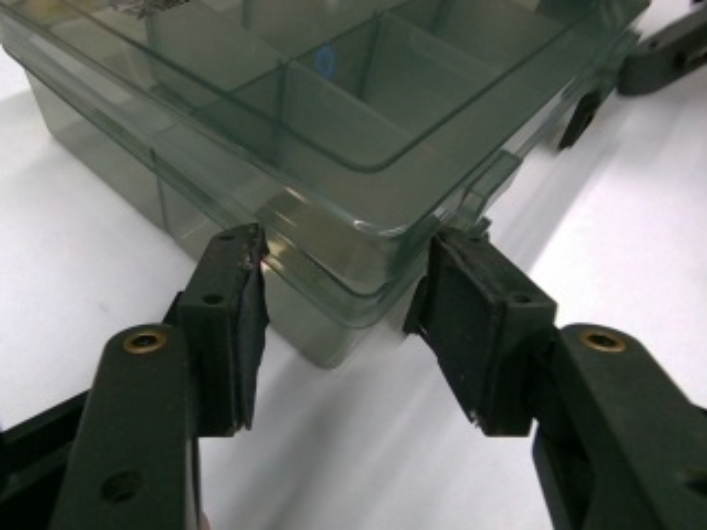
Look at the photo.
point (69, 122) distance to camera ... 134 mm.
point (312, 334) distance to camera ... 111 mm.
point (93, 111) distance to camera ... 111 mm.
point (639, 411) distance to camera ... 59 mm.
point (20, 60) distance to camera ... 119 mm.
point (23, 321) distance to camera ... 118 mm.
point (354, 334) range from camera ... 102 mm.
